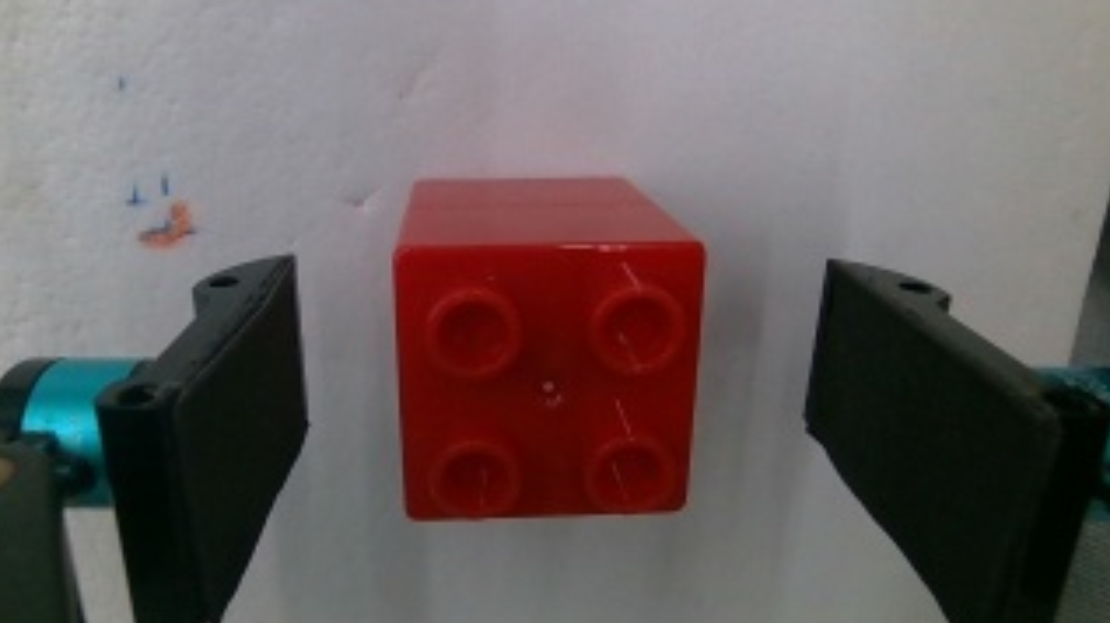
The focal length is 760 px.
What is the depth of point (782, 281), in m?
0.115
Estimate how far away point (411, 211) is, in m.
0.091
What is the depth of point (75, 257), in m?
0.111
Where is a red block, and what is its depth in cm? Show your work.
Position in the image: (547, 351)
Endpoints: (397, 350), (698, 350)
Apparent size = 698 - 397 = 301 px
True size ≈ 3.0 cm
Depth = focal length * true size / apparent size = 760 * 3.0 / 301 = 7.6 cm
